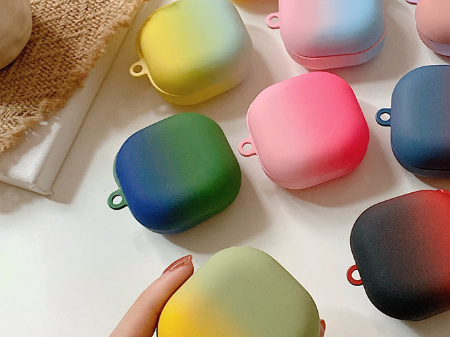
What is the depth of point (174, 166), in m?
0.29
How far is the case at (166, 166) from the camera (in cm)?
31.0
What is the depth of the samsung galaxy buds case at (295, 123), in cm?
31.3
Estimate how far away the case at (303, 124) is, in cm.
31.3
